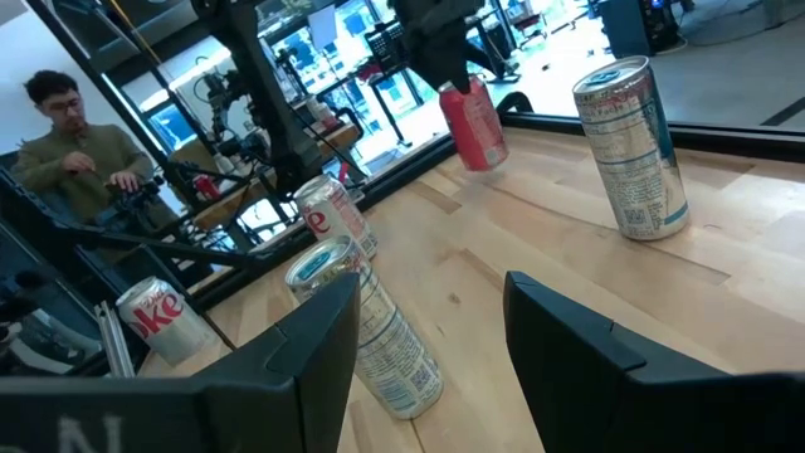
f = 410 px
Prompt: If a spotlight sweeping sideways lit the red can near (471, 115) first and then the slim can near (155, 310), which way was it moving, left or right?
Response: left

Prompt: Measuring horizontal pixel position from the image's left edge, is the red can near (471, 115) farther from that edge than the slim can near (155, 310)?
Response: yes

